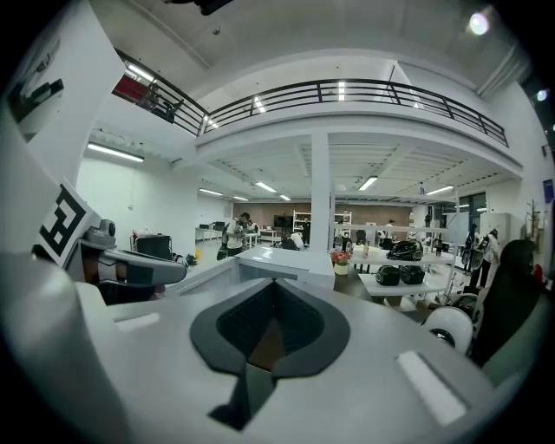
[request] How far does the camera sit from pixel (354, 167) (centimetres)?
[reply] 279 cm.
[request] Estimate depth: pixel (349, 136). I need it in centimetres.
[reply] 139 cm.
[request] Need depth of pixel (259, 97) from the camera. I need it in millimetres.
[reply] 1952 mm.
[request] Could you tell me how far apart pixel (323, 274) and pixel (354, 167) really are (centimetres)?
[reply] 325 cm.
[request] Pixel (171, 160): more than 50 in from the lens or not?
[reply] Yes.
